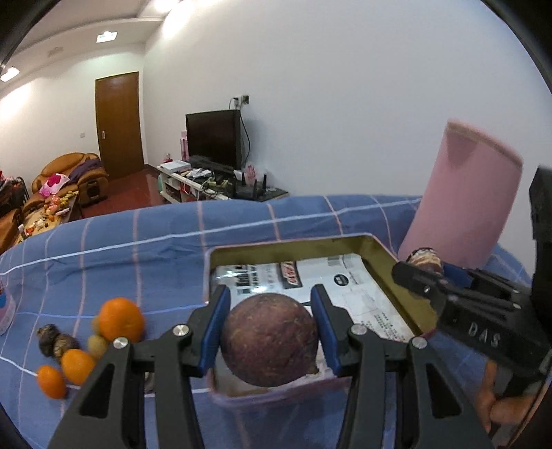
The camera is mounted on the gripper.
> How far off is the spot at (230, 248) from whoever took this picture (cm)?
21.3 cm
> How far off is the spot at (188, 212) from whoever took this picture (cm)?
25.1 cm
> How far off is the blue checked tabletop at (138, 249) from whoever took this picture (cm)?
22.0 cm
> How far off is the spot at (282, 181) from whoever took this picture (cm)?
138.8 cm
